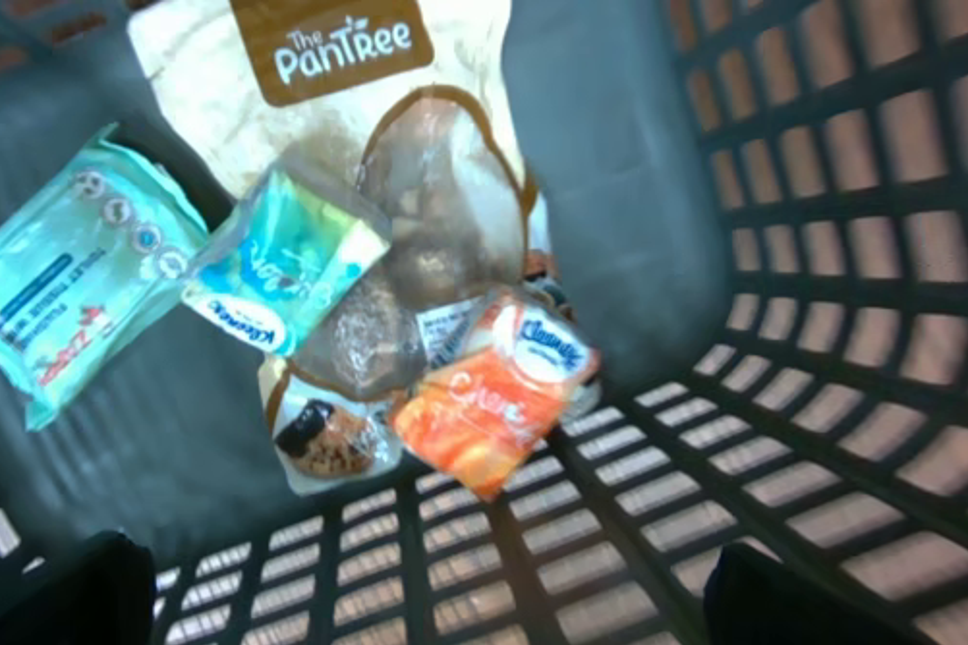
[INFO] the grey slatted plastic basket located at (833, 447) horizontal side vs hand: Right
[INFO] the grey slatted plastic basket z distance from camera: 20.1 cm
